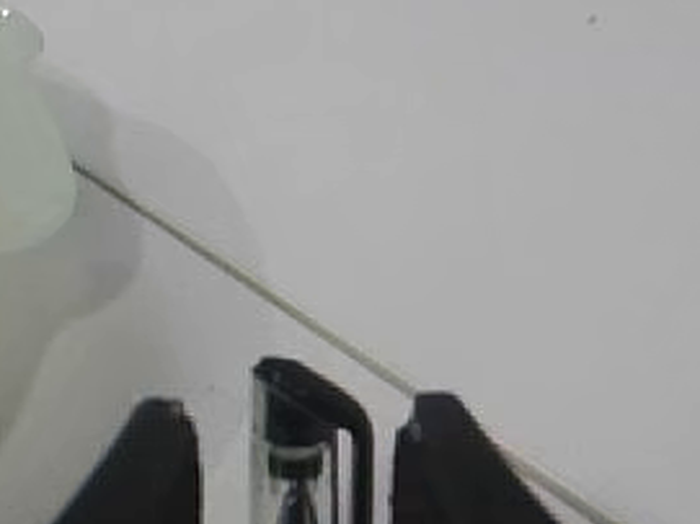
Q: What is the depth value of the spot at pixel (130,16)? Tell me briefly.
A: Looks like 42.8 cm.
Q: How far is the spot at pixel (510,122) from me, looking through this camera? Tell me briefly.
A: About 38.6 cm from the camera.
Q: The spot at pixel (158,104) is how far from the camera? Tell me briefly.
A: 39.1 cm.
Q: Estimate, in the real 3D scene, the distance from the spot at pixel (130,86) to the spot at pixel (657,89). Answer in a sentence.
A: I get 16.6 cm.
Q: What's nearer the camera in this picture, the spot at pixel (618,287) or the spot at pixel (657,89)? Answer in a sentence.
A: The spot at pixel (618,287) is the nearer one.
